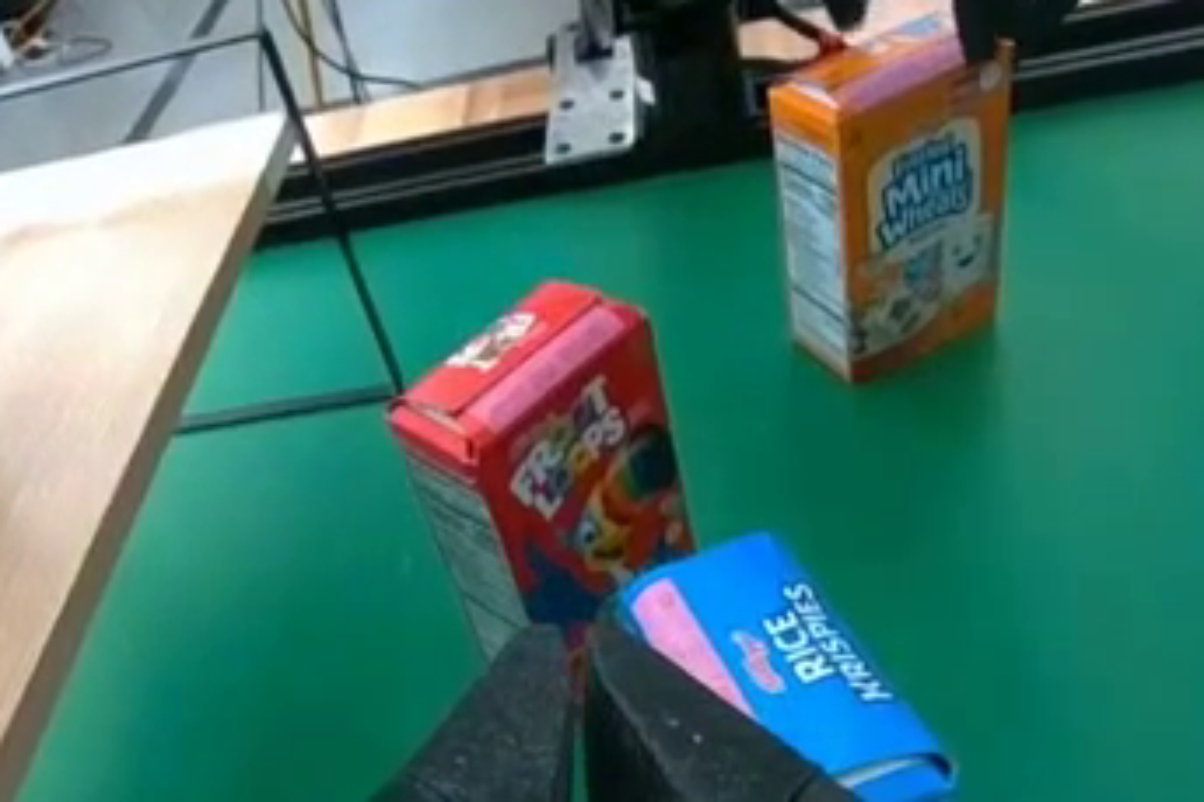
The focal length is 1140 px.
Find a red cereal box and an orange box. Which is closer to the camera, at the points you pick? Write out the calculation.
Red cereal box: at (526, 425), depth: about 31.5 cm
Orange box: at (894, 110), depth: about 39.4 cm
Compare the depths: 31.5 < 39.4
Closer: red cereal box
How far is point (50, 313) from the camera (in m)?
0.371
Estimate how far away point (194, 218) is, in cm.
39.4
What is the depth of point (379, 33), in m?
3.254
